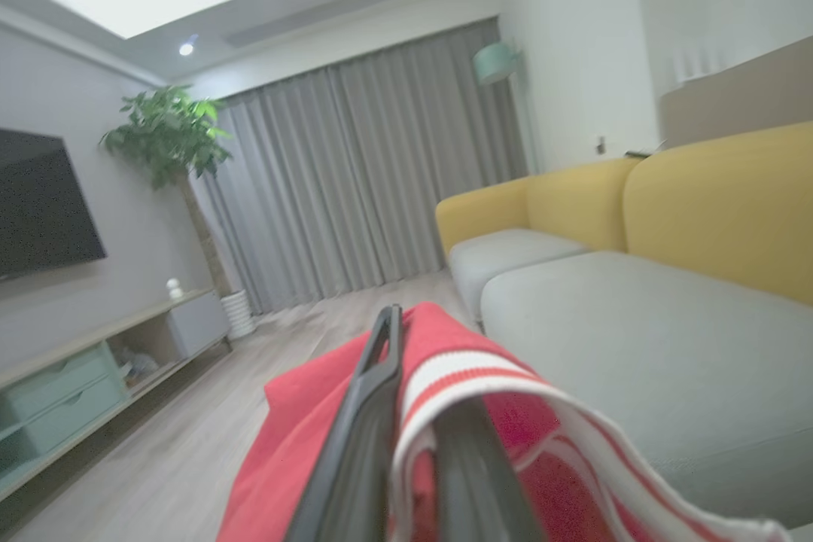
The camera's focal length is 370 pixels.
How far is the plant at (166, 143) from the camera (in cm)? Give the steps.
True size ≈ 62.4 cm
Endpoints: (152, 91), (176, 180)
Size in the image = sqrt((176 - 152)^2 + (180 - 91)^2) = 92 px
Depth = focal length * true size / size in the image = 370 * 62.4 / 92 = 251.0 cm
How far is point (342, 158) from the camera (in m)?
3.40
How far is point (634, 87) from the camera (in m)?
1.60
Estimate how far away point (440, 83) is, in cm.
325.0
